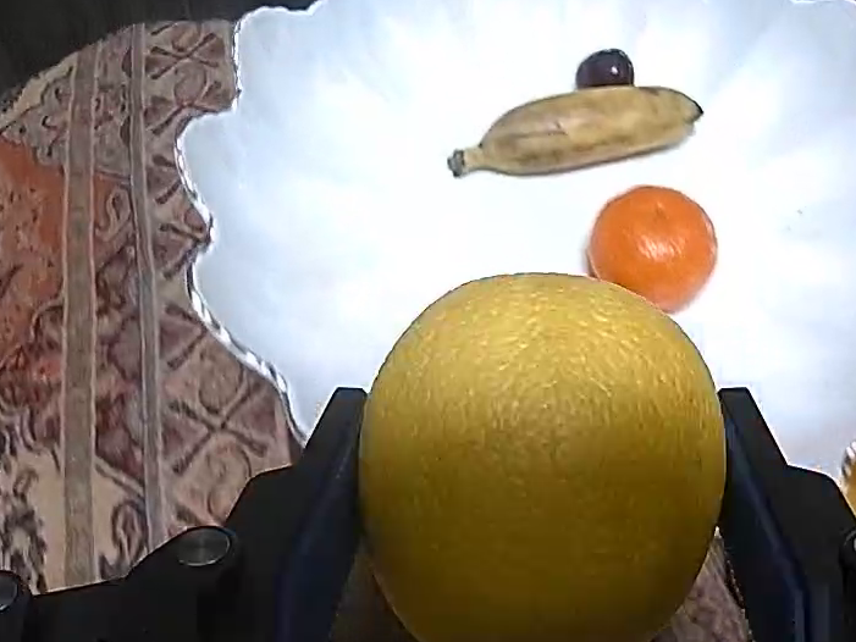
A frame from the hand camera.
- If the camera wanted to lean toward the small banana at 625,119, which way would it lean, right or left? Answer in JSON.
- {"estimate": "right"}
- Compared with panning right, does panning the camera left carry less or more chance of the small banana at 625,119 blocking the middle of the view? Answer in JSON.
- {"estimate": "less"}
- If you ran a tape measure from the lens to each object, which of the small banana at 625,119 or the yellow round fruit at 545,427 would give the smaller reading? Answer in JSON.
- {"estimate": "the yellow round fruit"}
